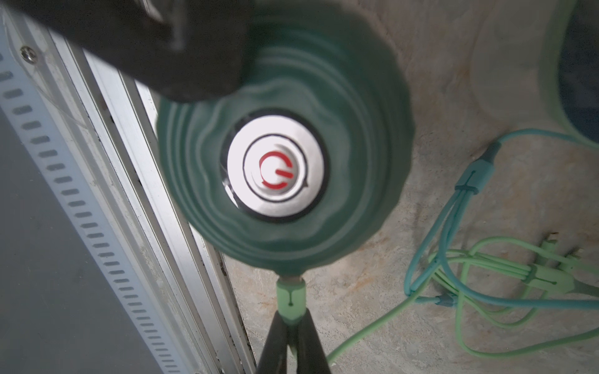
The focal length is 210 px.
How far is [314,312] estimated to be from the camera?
0.230 metres

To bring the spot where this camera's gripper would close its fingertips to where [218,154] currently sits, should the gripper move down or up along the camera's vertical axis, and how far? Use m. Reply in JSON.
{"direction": "up", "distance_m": 0.062}

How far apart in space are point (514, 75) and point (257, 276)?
0.248m

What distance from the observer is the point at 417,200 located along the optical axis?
0.173 m

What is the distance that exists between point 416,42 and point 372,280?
0.602 ft

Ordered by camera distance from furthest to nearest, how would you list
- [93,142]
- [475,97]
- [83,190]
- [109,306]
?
[109,306] → [83,190] → [93,142] → [475,97]

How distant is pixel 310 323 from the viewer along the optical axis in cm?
8.2

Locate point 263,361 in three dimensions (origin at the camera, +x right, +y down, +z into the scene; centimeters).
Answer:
(-0.8, 4.7, 6.5)

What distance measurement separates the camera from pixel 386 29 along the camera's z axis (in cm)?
13.3

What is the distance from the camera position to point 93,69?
154 millimetres

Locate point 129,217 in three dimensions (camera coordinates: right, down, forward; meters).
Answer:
(-0.154, 0.017, 0.200)

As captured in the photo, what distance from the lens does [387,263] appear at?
0.197 m

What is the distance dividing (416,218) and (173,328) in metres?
0.289

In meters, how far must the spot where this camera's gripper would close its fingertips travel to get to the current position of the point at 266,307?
0.154

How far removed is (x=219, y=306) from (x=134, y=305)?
10.0 centimetres

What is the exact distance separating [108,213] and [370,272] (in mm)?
257

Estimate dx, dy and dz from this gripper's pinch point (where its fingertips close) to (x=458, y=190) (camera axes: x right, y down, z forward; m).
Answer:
(0.119, -0.056, 0.053)

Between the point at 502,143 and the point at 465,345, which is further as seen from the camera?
the point at 465,345

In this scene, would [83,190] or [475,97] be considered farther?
[83,190]

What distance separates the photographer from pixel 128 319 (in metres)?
0.253

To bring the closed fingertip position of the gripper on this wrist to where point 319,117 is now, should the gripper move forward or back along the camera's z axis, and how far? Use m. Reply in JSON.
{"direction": "back", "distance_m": 0.043}

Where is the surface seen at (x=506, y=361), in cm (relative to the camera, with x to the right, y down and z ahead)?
(24.0, 16.7, 23.1)

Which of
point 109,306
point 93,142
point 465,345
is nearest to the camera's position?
point 93,142

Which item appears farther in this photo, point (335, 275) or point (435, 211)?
point (335, 275)

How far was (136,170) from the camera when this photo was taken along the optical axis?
0.602ft

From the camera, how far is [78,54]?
0.151 metres

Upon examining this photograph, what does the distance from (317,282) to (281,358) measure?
0.153m
